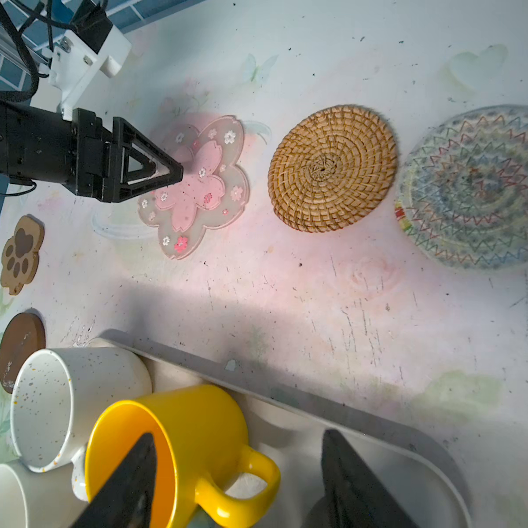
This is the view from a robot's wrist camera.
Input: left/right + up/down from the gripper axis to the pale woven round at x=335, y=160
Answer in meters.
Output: right by 0.088 and up by 0.055
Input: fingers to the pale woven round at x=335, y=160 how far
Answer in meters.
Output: 0.234
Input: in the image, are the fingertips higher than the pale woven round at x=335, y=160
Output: no
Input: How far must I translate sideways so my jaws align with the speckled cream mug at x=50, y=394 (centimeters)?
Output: left by 17.9
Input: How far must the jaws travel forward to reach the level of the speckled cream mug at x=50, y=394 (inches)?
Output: 5.7
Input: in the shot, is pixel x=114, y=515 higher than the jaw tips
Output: no
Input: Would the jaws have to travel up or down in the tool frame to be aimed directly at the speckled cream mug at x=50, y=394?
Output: down
